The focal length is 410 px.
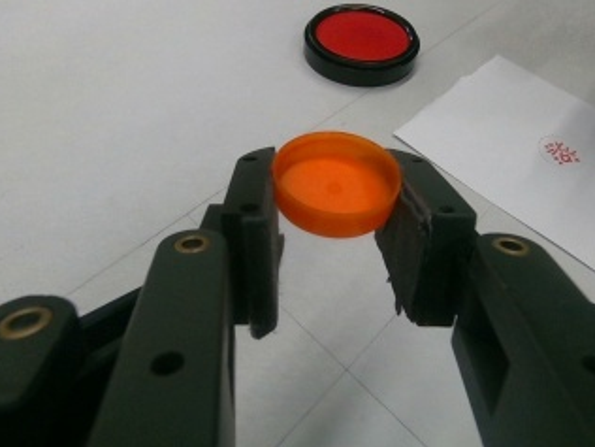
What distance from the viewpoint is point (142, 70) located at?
0.234m

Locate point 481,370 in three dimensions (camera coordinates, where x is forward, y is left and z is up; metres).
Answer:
(0.071, -0.032, -0.026)

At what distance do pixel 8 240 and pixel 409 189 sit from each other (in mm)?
162

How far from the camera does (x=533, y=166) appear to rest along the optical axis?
202 millimetres

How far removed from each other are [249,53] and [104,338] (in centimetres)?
21.8

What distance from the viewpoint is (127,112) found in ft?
0.700

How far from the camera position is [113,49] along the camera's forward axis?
24.5cm

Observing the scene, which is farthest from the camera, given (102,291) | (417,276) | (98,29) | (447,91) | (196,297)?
(98,29)

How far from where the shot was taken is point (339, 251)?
6.68 inches

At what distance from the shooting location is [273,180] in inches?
3.36

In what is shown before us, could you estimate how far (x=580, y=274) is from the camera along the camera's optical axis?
0.167 meters

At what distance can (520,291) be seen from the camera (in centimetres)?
6.1

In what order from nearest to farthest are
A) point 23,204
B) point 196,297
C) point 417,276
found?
1. point 196,297
2. point 417,276
3. point 23,204

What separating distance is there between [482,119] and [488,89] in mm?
29

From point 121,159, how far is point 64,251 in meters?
0.052

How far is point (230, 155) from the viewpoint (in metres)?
0.198

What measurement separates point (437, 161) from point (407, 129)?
2.5 centimetres

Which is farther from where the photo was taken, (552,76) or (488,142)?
(552,76)

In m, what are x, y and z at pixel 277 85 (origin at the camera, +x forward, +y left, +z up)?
(0.231, 0.011, 0.078)

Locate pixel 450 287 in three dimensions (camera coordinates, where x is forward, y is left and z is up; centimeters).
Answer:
(8.2, -3.1, -1.3)

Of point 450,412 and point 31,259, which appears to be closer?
point 450,412

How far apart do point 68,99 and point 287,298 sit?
164mm

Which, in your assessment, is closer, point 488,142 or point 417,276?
point 417,276
